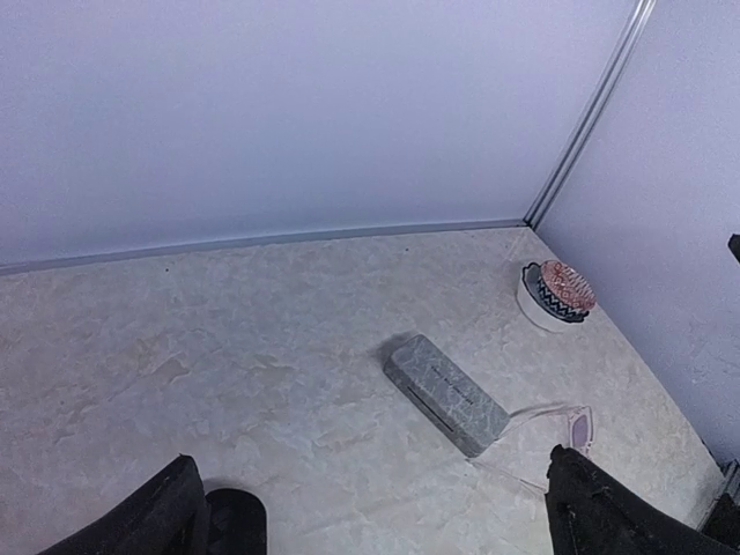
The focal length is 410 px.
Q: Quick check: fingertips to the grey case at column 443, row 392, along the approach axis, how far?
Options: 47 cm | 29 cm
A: 29 cm
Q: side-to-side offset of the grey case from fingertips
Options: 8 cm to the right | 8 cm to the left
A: 8 cm to the right
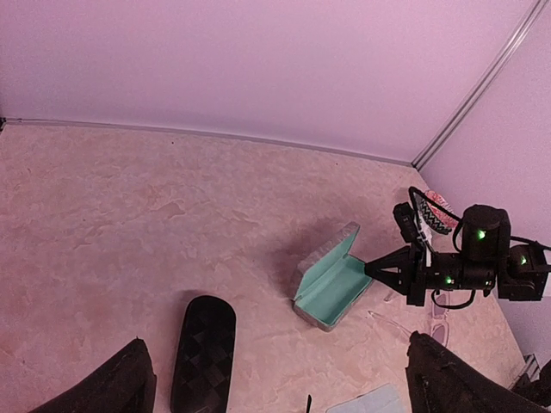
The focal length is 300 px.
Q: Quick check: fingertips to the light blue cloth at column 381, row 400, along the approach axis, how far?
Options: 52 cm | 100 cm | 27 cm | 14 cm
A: 14 cm
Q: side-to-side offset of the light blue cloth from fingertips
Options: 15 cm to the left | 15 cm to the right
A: 15 cm to the right
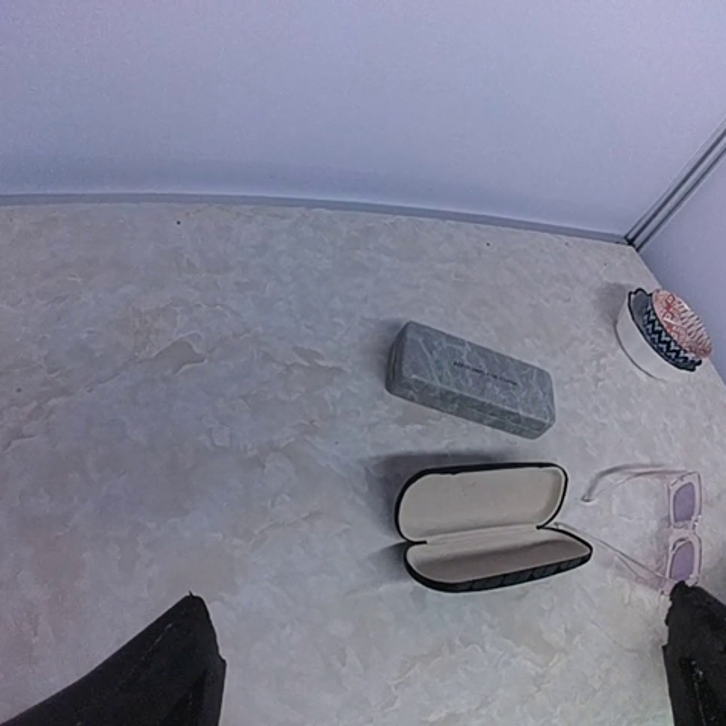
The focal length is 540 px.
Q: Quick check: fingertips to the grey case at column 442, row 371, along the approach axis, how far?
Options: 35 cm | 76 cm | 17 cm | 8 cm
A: 35 cm
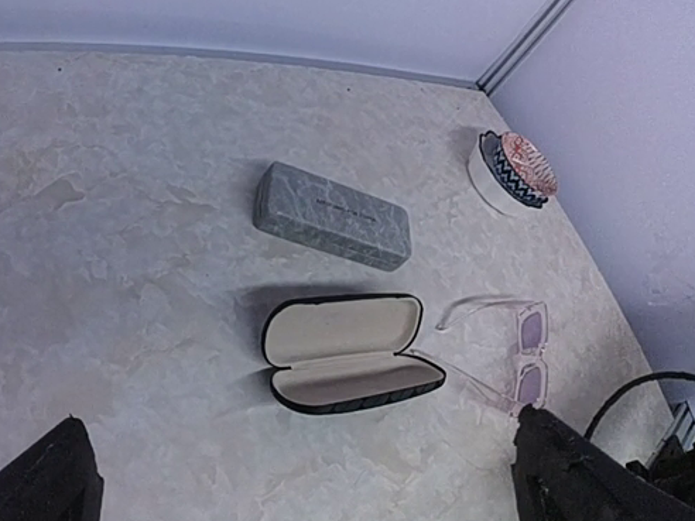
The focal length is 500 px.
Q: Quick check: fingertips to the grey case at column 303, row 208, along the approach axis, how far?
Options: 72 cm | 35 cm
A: 35 cm
